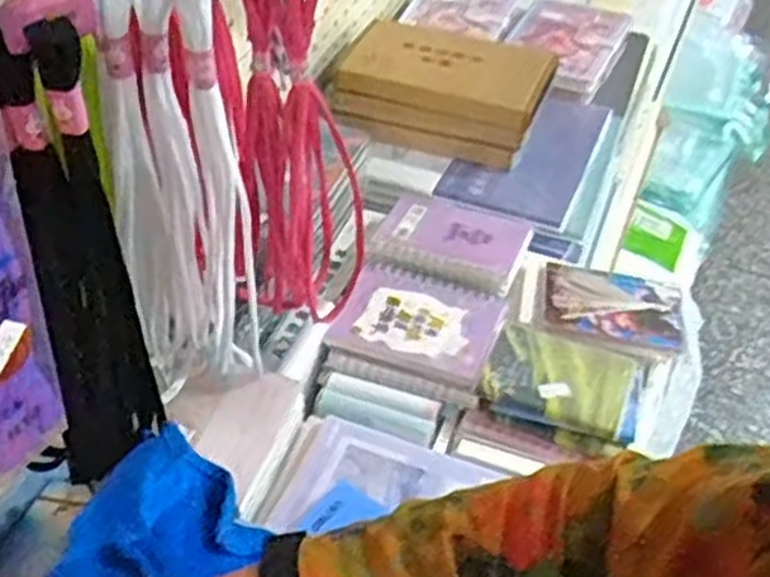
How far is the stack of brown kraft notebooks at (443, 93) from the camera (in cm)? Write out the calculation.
Edge pixels: (331, 70), (536, 113)
Physical size ~ 19.7 cm
Apparent size = sqrt((536 - 331)**2 + (113 - 70)**2) = 209 px
Focal length ~ 930 px
Depth = focal length * physical size / apparent size = 930 * 19.7 / 209 = 87.7 cm
